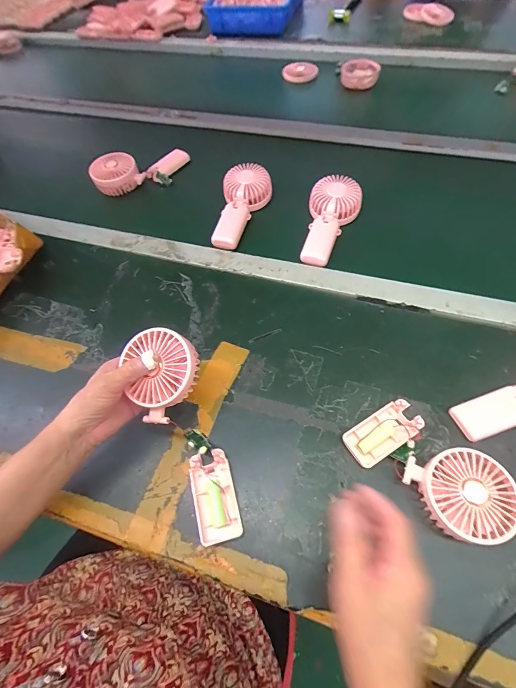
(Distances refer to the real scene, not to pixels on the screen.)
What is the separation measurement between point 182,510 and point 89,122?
953 millimetres

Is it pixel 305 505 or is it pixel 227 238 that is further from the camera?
pixel 227 238

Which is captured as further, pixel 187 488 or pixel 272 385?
pixel 272 385

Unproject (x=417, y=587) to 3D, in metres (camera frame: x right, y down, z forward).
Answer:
(0.115, 0.175, 0.241)

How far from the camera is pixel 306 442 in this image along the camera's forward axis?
412 millimetres

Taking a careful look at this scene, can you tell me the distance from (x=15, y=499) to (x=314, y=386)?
0.351 m

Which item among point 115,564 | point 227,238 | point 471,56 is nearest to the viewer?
point 115,564

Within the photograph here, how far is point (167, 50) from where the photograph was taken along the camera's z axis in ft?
3.661

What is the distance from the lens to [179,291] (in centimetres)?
54.9

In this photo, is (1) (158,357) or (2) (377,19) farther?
(2) (377,19)

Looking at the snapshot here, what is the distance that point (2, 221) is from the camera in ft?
1.906

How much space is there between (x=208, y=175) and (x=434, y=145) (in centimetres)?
49.1

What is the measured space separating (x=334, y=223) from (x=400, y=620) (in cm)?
52.2

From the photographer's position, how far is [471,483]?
0.338 m

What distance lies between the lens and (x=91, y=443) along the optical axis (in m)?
0.357

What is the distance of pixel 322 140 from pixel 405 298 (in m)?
0.466

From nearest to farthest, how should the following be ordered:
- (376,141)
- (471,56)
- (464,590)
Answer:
1. (464,590)
2. (376,141)
3. (471,56)

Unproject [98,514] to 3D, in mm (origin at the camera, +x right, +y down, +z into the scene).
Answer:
(-182, 195, 384)

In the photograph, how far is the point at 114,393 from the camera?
1.149 feet

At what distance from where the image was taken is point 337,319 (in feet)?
1.644

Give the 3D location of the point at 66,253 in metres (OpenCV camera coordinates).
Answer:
(-0.346, -0.164, 0.609)

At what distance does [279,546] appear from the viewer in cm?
35.8

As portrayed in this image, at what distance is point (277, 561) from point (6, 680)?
0.228 metres
